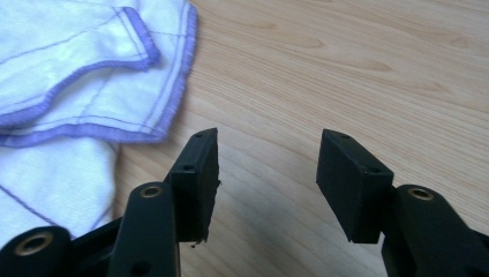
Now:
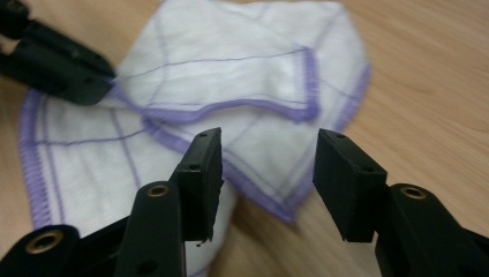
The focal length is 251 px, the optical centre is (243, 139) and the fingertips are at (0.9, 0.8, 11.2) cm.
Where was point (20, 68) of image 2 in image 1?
out of view
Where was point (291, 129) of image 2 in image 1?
[141, 78]
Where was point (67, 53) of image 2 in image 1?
out of view
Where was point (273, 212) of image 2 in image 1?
[143, 140]
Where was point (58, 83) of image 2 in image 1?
out of view
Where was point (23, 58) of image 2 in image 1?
out of view
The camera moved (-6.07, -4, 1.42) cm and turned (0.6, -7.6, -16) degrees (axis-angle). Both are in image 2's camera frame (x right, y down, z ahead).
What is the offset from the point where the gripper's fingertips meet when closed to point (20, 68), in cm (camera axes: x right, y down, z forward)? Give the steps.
In image 1: out of view, so can't triangulate
Estimated depth ≈ 13.1 cm
Right of the camera ≈ -11.8 cm
Down from the camera ≈ -3.7 cm
Offset = (right, down, depth) - fingertips = (-11.8, -3.7, 13.1) - (0.9, 0.8, 11.2) = (-12.7, -4.5, 1.9) cm
Is that point where the fingertips would close? no
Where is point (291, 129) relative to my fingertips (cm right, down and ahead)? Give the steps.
In image 1: (141, 78)
Lens distortion: small
Corrected for the turn = (141, 78) rotated by (-0.6, 7.6, 16) degrees = (197, 63)
Parallax in x = 197 - 291 = -94 px
Pixels from centre = 197 - 243 = -46 px
Depth = (focal length · move right - pixels from centre · move ahead) / parallax = (251 · (-6.07) - (-46) · 1.42) / (-94) = (-1523.57 - (-65.32)) / (-94) = -1458.25 / (-94) = 15.5 cm
Right of the camera = (x - centre x) · depth / focal length = (291 - 243) · 15.5 / 251 = 3.0 cm
Down from the camera = (y - centre y) · depth / focal length = (129 - 139) · 15.5 / 251 = -0.6 cm
Offset = (right, down, depth) - fingertips = (3.0, -0.6, 15.5) - (0.9, 0.8, 11.2) = (2.1, -1.4, 4.3) cm
Is that point where the fingertips would close? no
